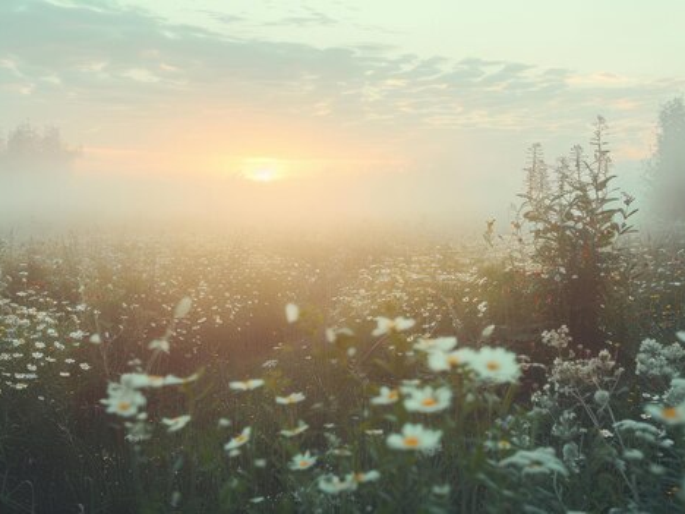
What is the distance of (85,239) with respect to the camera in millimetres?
16448

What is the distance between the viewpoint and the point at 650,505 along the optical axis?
120 inches

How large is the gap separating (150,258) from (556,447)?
8.59 meters

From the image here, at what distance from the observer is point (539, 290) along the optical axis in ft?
21.5

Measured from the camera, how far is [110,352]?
714 centimetres

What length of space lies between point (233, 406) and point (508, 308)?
9.43ft

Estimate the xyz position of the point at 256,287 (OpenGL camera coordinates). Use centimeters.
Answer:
(-129, -46, -1025)

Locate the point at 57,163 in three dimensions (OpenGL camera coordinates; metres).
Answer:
(-22.66, 7.46, -53.42)

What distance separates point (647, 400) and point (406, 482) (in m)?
3.84

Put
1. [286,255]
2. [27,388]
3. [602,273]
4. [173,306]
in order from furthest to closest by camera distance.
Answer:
[286,255] > [173,306] > [602,273] > [27,388]

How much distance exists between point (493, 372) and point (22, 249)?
12.6 metres

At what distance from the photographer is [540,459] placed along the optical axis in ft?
7.14

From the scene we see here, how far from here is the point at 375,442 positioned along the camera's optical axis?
2.54m

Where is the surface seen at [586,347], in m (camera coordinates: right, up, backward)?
(2.25, -0.84, -6.43)

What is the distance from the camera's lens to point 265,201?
150 ft

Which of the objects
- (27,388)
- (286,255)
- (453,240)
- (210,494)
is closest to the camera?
(210,494)

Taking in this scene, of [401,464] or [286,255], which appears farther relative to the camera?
[286,255]

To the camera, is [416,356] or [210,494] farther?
[210,494]

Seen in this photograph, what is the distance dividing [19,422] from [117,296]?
3864 millimetres

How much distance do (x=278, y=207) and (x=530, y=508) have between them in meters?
43.1

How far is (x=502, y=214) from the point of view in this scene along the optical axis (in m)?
43.8

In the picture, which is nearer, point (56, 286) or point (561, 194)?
point (561, 194)

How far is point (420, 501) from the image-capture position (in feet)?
9.58
